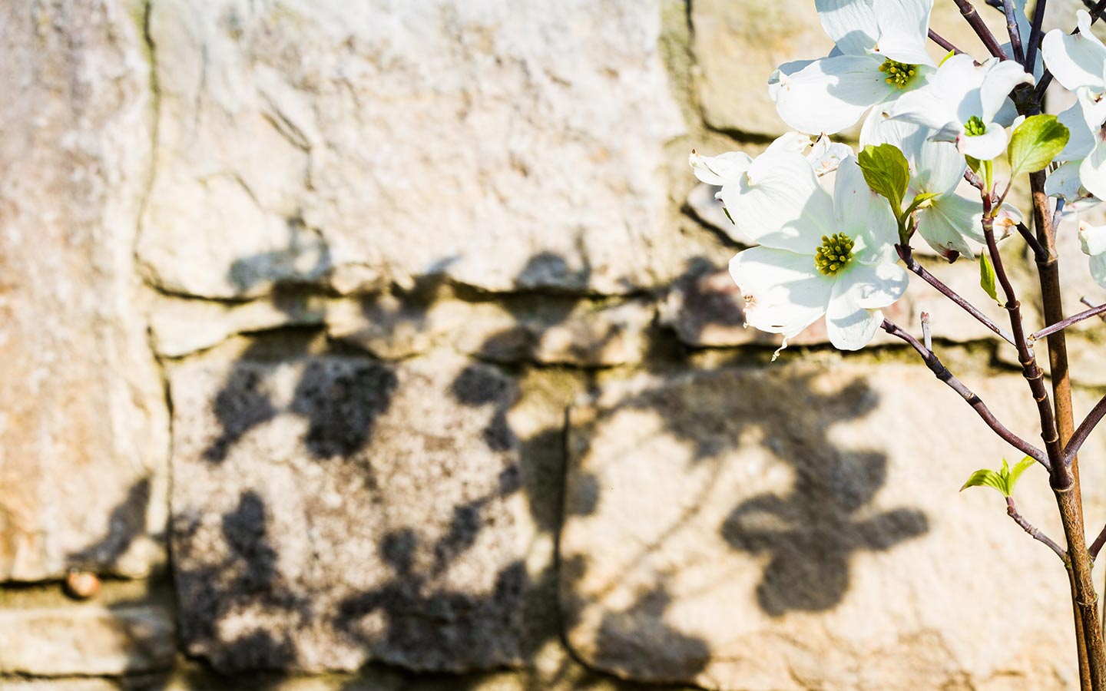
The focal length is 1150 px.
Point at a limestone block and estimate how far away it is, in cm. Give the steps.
Pixel: (346, 513)
Opposite edges: (173, 467), (522, 560)
Size in the image = √((522 − 173)² + (560 − 467)²) = 361 px
Actual size ≈ 26.5 cm
Depth = focal length × actual size ÷ size in the image = 1150 × 26.5 ÷ 361 = 84.4 cm
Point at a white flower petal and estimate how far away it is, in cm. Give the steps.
Pixel: (781, 203)
Opposite edges: (740, 180), (832, 233)
Size in the image = √((832 − 740)² + (233 − 180)²) = 106 px
Actual size ≈ 4.5 cm
Depth = focal length × actual size ÷ size in the image = 1150 × 4.5 ÷ 106 = 48.8 cm
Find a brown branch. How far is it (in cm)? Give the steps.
Pixel: (965, 395)
Opposite edges: (884, 319), (1048, 465)
Size in the image = √((1048 − 884)² + (465 − 319)²) = 220 px
Actual size ≈ 9.2 cm
Depth = focal length × actual size ÷ size in the image = 1150 × 9.2 ÷ 220 = 48.1 cm
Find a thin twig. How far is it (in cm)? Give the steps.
Pixel: (1025, 352)
Opposite edges: (983, 197), (1065, 484)
Size in the image = √((1065 − 983)² + (484 − 197)²) = 298 px
Actual size ≈ 12.1 cm
Depth = focal length × actual size ÷ size in the image = 1150 × 12.1 ÷ 298 = 46.7 cm
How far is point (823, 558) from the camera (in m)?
0.804
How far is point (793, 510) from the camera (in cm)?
80.7
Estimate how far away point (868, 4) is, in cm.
48.1
